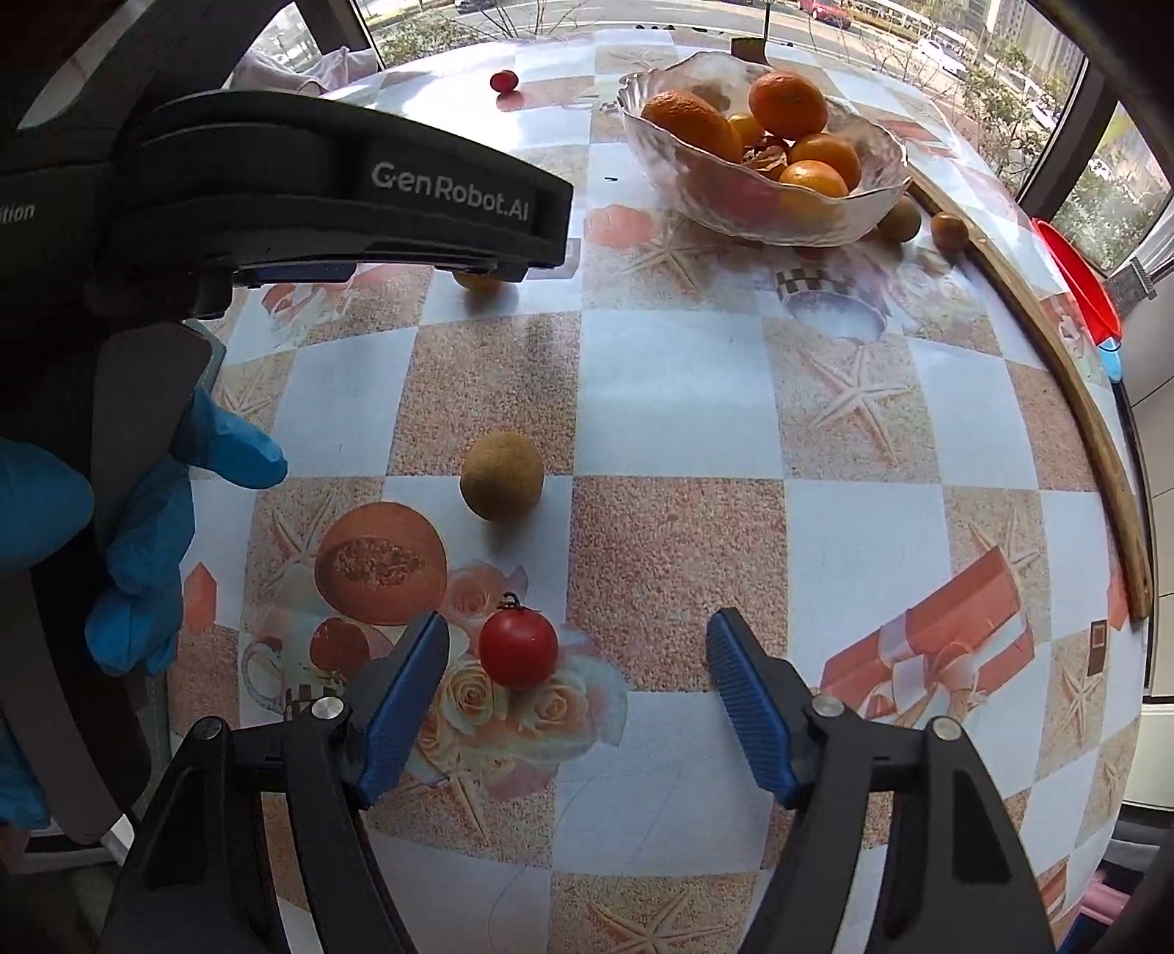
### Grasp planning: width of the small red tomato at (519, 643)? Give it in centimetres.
2.2

